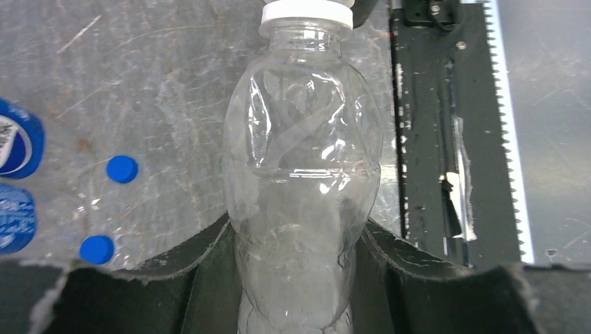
Bucketing x into two bins where bin 0 is the right half, which does the cap located at (122,166) fall in, column 0 or column 1?
column 1
Assuming identical actual sizes, which would cover fewer pixels: the bottle located at (302,128) or the cap located at (122,166)?
the cap
Would a stick that only spans the distance from the camera to the bottle located at (302,128) be long enough to touch the cap located at (122,166) from the camera?
no
To keep the cap located at (122,166) in view, which half of the photo should you cover, the left or right?
right
